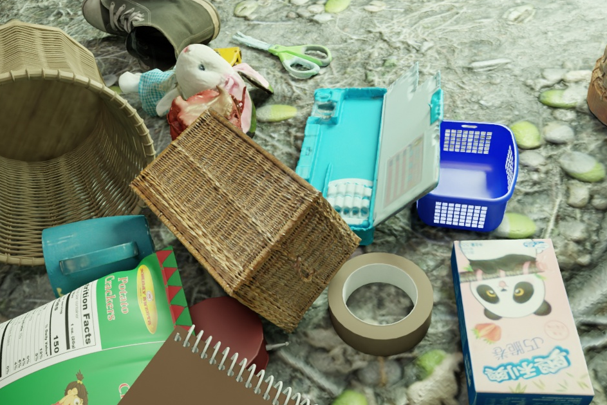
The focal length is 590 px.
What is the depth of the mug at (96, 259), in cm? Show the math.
Edge pixels: (45, 265), (151, 235)
Real size ≈ 11.0 cm
Size in pixels = √((151 − 45)² + (265 − 235)²) = 110 px
Distance = focal length × real size ÷ size in pixels = 590 × 11.0 ÷ 110 = 59.0 cm
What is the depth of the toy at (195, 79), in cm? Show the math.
Edge pixels: (118, 80), (253, 104)
Real size ≈ 17.9 cm
Size in pixels = √((253 − 118)² + (104 − 80)²) = 137 px
Distance = focal length × real size ÷ size in pixels = 590 × 17.9 ÷ 137 = 77.1 cm
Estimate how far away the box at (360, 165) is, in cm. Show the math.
Edge pixels: (368, 87), (368, 245)
Real size ≈ 17.3 cm
Size in pixels = 245 − 87 = 158 px
Distance = focal length × real size ÷ size in pixels = 590 × 17.3 ÷ 158 = 64.6 cm
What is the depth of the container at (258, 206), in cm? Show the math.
Edge pixels: (172, 141), (322, 291)
Real size ≈ 20.3 cm
Size in pixels = √((322 − 172)² + (291 − 141)²) = 212 px
Distance = focal length × real size ÷ size in pixels = 590 × 20.3 ÷ 212 = 56.5 cm
